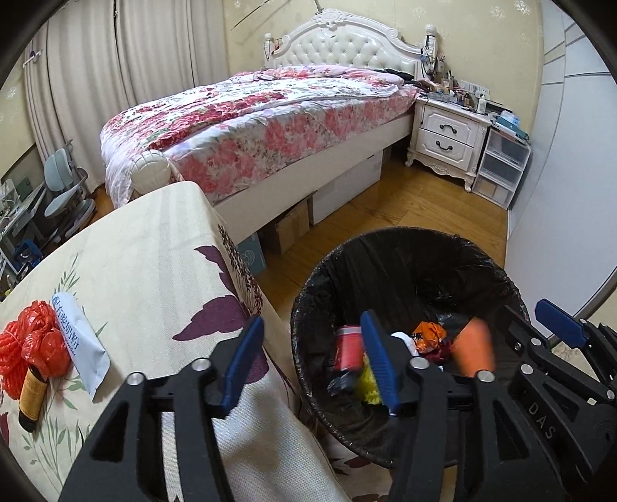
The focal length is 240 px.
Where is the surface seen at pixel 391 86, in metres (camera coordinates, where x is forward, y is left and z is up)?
(1.036, -0.473, 0.996)

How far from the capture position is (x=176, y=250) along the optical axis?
18.2cm

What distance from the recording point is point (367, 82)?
1071 millimetres

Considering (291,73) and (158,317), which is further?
(291,73)

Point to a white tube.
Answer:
(79,340)

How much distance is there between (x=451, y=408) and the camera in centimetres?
6.1

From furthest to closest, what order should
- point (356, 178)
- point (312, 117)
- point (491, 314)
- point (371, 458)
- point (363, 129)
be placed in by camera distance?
point (356, 178) > point (363, 129) > point (312, 117) > point (491, 314) > point (371, 458)

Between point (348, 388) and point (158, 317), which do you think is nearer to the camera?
point (158, 317)

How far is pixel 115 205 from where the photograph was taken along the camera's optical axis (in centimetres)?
43.2

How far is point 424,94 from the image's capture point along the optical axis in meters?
1.21

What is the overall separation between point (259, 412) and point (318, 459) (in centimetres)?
4.1

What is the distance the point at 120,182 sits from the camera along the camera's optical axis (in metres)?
0.41

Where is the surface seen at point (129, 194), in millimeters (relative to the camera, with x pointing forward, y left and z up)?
(420, 421, 153)

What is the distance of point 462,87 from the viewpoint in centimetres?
117.8

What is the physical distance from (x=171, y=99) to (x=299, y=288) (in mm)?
1838

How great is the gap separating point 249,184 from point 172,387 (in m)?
0.66

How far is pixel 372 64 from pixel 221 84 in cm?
134.4

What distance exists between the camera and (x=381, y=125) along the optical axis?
1080mm

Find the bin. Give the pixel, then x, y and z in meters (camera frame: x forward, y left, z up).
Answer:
[405,239], at (0.289, -0.123, 0.026)
